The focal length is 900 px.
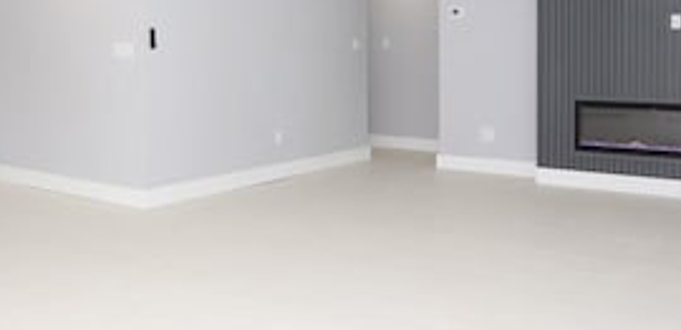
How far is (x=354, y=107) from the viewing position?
9039 millimetres

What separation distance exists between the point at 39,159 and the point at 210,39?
1774mm

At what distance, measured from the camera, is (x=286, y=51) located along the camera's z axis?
8005 millimetres

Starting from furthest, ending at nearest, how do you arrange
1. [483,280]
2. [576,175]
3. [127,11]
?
[576,175] → [127,11] → [483,280]

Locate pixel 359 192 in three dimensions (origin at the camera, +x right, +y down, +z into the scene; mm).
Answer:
(139, 219, 7339)

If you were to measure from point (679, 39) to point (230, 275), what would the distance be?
435 cm

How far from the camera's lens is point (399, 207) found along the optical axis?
22.0 feet

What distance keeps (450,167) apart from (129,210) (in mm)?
3423

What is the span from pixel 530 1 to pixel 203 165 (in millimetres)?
3269

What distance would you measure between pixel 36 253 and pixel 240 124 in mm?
2725

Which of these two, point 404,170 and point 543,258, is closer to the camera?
point 543,258

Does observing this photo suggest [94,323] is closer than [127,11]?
Yes

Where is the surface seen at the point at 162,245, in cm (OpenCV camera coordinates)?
(-107, 48, 536)

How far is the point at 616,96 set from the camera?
7.57m

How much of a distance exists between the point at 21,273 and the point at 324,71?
4407 mm

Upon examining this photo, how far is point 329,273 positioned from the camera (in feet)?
15.7

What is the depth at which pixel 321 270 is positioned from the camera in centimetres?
484

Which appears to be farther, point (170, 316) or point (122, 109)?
point (122, 109)

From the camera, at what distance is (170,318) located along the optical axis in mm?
3944

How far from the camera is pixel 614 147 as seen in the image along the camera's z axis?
25.3 feet

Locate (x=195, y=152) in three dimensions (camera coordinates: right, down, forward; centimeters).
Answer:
(-115, -10, 707)

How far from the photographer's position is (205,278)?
15.2 ft

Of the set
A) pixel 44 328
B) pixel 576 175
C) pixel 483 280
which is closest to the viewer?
pixel 44 328
